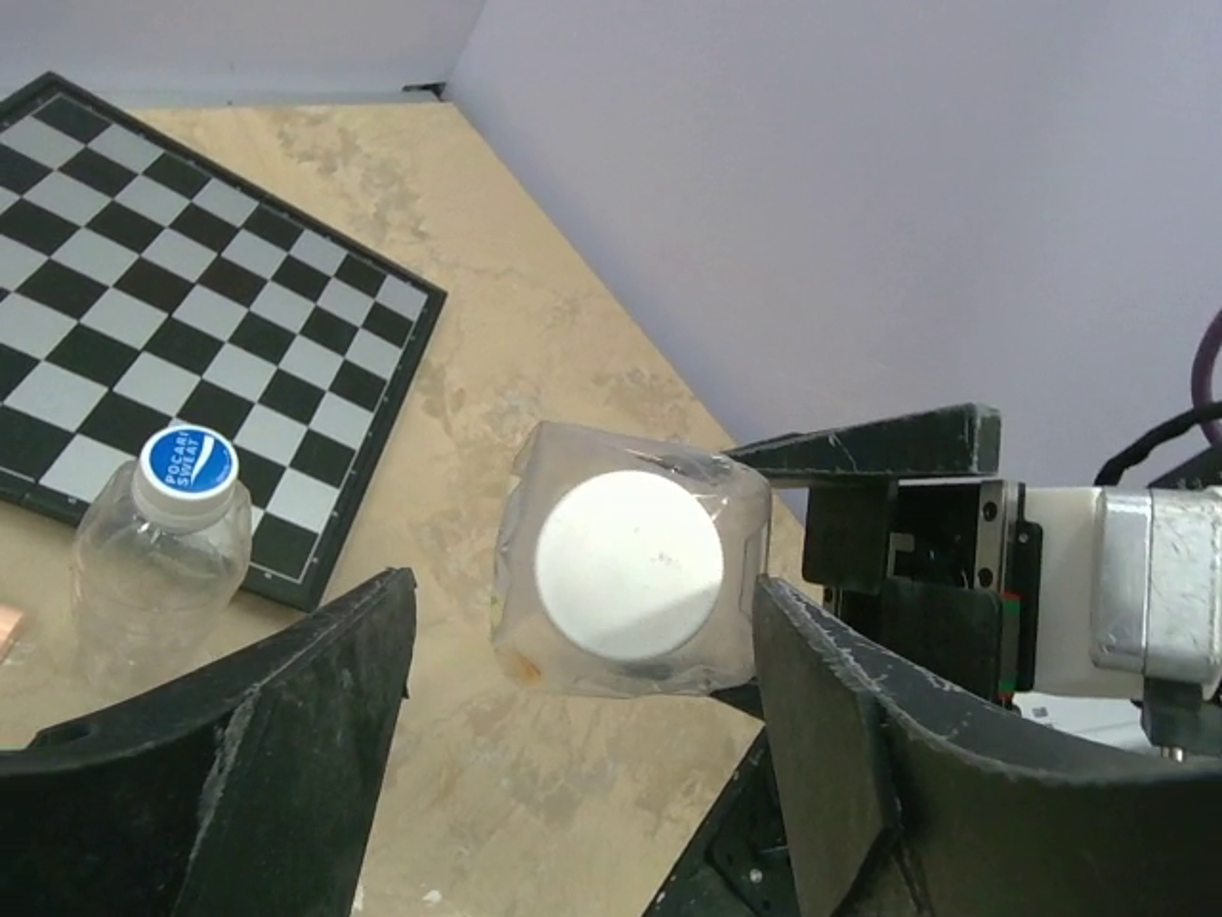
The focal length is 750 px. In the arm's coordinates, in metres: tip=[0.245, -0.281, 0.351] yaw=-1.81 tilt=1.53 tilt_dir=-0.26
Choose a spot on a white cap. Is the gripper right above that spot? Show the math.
White cap: at (631, 564)
Going straight down, the gripper lands at: (579, 589)
Gap right in the picture ~ 0.009 m
Gap up in the picture ~ 0.005 m
Picture right, in the arm's axes = (cos(yaw), sin(yaw)) = (cos(-1.81), sin(-1.81)) = (-0.237, -0.972)
Picture up, in the arm's axes = (-sin(yaw), cos(yaw)) = (0.972, -0.237)
Move = gap right * picture right + gap up * picture up = 0.009 * (-0.237, -0.972) + 0.005 * (0.972, -0.237) = (0.003, -0.010) m
Target = tip + move = (0.245, -0.281) + (0.003, -0.010) = (0.248, -0.291) m
Distance to move = sqrt(0.003**2 + (-0.010)**2) = 0.010 m
Lined up (within 0.02 m)? 0.010 < 0.02, so yes
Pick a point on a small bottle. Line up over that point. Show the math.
Small bottle: at (163, 535)
Going straight down, the gripper lands at: (579, 589)
Gap right in the picture ~ -0.083 m
Gap up in the picture ~ 0.070 m
Picture right, in the arm's axes = (cos(yaw), sin(yaw)) = (cos(-1.81), sin(-1.81)) = (-0.237, -0.972)
Picture up, in the arm's axes = (-sin(yaw), cos(yaw)) = (0.972, -0.237)
Move = gap right * picture right + gap up * picture up = -0.083 * (-0.237, -0.972) + 0.070 * (0.972, -0.237) = (0.088, 0.064) m
Target = tip + move = (0.245, -0.281) + (0.088, 0.064) = (0.333, -0.217) m
Distance to move = sqrt(0.088**2 + 0.064**2) = 0.109 m
Lined up before moving (within 0.02 m)? 0.109 >= 0.02, so no
